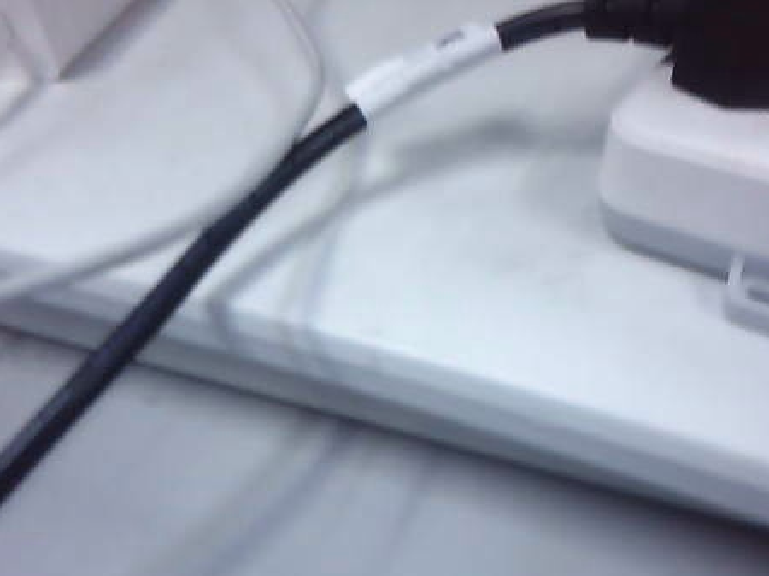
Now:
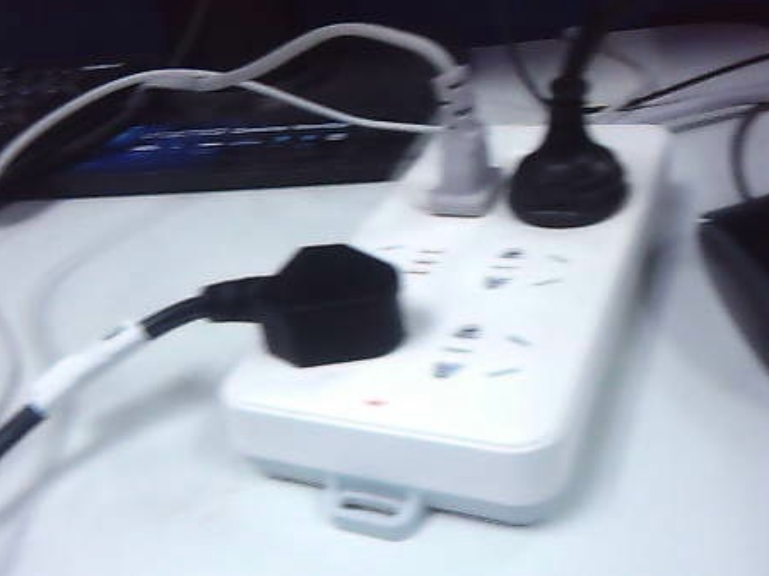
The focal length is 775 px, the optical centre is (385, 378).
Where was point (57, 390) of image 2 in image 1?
[386, 94]
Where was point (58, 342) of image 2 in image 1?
[335, 57]
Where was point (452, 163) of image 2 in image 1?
out of view
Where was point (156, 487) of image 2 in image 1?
[484, 235]
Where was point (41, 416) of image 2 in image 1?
[367, 121]
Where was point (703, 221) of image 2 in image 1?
out of view
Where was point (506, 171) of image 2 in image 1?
out of view
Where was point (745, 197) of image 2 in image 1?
out of view
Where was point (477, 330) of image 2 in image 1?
out of view
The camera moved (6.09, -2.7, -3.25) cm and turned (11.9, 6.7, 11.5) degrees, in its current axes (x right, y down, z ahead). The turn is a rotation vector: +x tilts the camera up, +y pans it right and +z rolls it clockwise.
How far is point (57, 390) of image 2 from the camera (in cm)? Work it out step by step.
Same point in image 1: (386, 94)
Lens distortion: small
Corrected for the turn = (386, 94) rotated by (-11.9, -6.7, -11.5) degrees = (259, 277)
Disparity in x = 259 - 57 = 202 px
Pixels from centre = 259 - 385 = -126 px
Depth = (focal length * move right - pixels from centre * move ahead) / disparity = (775 * 6.09 - (-126) * (-3.25)) / 202 = (4719.75 - 409.5) / 202 = 4310.25 / 202 = 21.3 cm
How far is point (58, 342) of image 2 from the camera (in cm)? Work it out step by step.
Same point in image 1: (335, 57)
Lens distortion: small
Corrected for the turn = (335, 57) rotated by (-11.9, -6.7, -11.5) degrees = (204, 252)
Disparity in x = 204 - 58 = 146 px
Pixels from centre = 204 - 385 = -181 px
Depth = (focal length * move right - pixels from centre * move ahead) / disparity = (775 * 6.09 - (-181) * (-3.25)) / 146 = (4719.75 - 588.25) / 146 = 4131.5 / 146 = 28.3 cm
